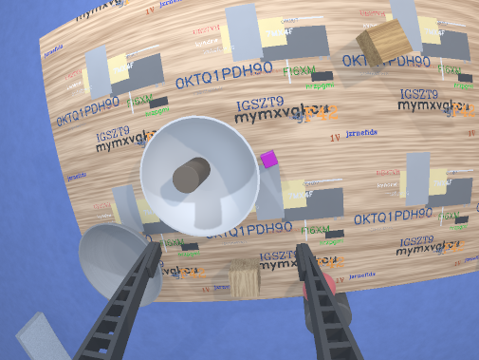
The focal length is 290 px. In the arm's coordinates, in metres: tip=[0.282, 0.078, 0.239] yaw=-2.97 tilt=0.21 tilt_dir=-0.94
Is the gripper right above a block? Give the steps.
Block: at (268, 159)
Going straight down, the gripper lands at: (263, 148)
Offset right in the picture ≈ 0.008 m
Offset up in the picture ≈ -0.012 m
Picture right, in the arm's axes = (cos(yaw), sin(yaw)) = (cos(-2.97), sin(-2.97)) = (-0.985, -0.171)
Picture up, in the arm's axes = (-sin(yaw), cos(yaw)) = (0.171, -0.985)
Move = offset right · picture right + offset up · picture up = 0.008 · (-0.985, -0.171) + (-0.012) · (0.171, -0.985) = (-0.010, 0.010) m
New position = tip + move = (0.282, 0.078) + (-0.010, 0.010) = (0.272, 0.088) m
Distance to move = √((-0.010)² + 0.010²) = 0.014 m
Lined up (within 0.02 m)? 0.014 < 0.02, so yes
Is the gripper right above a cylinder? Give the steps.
Cylinder: at (191, 175)
Going straight down, the gripper lands at: (263, 148)
Offset right in the picture ≈ -0.091 m
Offset up in the picture ≈ -0.025 m
Picture right, in the arm's axes = (cos(yaw), sin(yaw)) = (cos(-2.97), sin(-2.97)) = (-0.985, -0.171)
Picture up, in the arm's axes = (-sin(yaw), cos(yaw)) = (0.171, -0.985)
Move = offset right · picture right + offset up · picture up = -0.091 · (-0.985, -0.171) + (-0.025) · (0.171, -0.985) = (0.085, 0.040) m
New position = tip + move = (0.282, 0.078) + (0.085, 0.040) = (0.367, 0.118) m
Distance to move = √(0.085² + 0.040²) = 0.094 m
Lined up (within 0.02 m)? 0.094 ≥ 0.02, so no
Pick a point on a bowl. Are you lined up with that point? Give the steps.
Bowl: at (221, 185)
Going straight down, the gripper lands at: (263, 148)
Offset right in the picture ≈ -0.064 m
Offset up in the picture ≈ -0.058 m
Picture right, in the arm's axes = (cos(yaw), sin(yaw)) = (cos(-2.97), sin(-2.97)) = (-0.985, -0.171)
Picture up, in the arm's axes = (-sin(yaw), cos(yaw)) = (0.171, -0.985)
Move = offset right · picture right + offset up · picture up = -0.064 · (-0.985, -0.171) + (-0.058) · (0.171, -0.985) = (0.053, 0.068) m
New position = tip + move = (0.282, 0.078) + (0.053, 0.068) = (0.335, 0.146) m
Distance to move = √(0.053² + 0.068²) = 0.086 m
Lined up (within 0.02 m)? 0.086 ≥ 0.02, so no
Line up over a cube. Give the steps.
Cube: at (245, 277)
Going straight down, the gripper lands at: (263, 148)
Offset right in the picture ≈ -0.023 m
Offset up in the picture ≈ -0.195 m
Picture right, in the arm's axes = (cos(yaw), sin(yaw)) = (cos(-2.97), sin(-2.97)) = (-0.985, -0.171)
Picture up, in the arm's axes = (-sin(yaw), cos(yaw)) = (0.171, -0.985)
Move = offset right · picture right + offset up · picture up = -0.023 · (-0.985, -0.171) + (-0.195) · (0.171, -0.985) = (-0.011, 0.196) m
New position = tip + move = (0.282, 0.078) + (-0.011, 0.196) = (0.271, 0.274) m
Distance to move = √((-0.011)² + 0.196²) = 0.196 m
Lined up before the move (within 0.02 m)? 0.196 ≥ 0.02, so no
